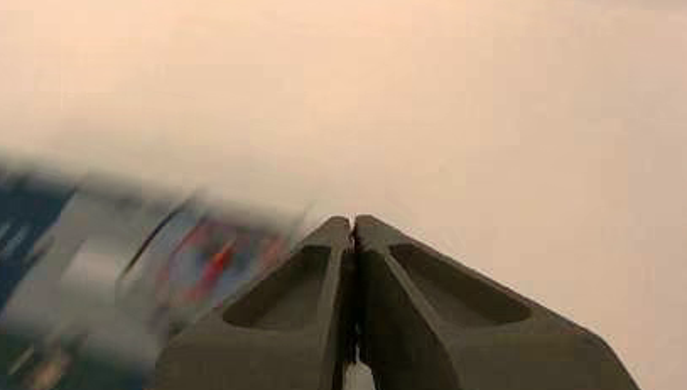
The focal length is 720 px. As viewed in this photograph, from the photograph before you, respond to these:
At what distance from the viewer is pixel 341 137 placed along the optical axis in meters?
0.600

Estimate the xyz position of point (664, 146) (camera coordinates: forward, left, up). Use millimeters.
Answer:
(568, -248, 39)

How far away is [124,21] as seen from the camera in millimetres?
706

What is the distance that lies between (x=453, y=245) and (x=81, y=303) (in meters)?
0.258

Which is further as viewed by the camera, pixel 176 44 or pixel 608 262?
pixel 176 44

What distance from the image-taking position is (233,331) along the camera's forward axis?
0.293ft

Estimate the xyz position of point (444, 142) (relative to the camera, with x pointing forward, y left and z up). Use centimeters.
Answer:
(58.7, -8.1, 4.4)

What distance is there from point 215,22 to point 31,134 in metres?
0.204

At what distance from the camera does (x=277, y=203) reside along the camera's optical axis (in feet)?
1.856

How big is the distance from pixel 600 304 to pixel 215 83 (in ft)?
1.208

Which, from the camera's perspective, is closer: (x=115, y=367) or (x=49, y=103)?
(x=115, y=367)

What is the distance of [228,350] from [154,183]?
524 millimetres

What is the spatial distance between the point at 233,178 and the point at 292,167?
4.9 centimetres

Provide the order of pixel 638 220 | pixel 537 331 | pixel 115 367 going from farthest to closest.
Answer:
pixel 638 220 > pixel 115 367 > pixel 537 331

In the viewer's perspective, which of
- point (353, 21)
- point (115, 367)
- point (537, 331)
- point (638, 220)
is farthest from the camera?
point (353, 21)

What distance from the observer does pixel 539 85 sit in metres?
0.614

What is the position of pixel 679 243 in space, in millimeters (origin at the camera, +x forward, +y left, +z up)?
(521, -235, -33)

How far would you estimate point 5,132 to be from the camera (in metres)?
0.636

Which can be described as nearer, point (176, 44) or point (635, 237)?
point (635, 237)

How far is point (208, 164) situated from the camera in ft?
1.948

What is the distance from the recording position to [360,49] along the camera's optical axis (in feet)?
2.147

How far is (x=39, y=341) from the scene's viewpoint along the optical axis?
0.439 m

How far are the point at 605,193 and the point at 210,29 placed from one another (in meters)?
0.389
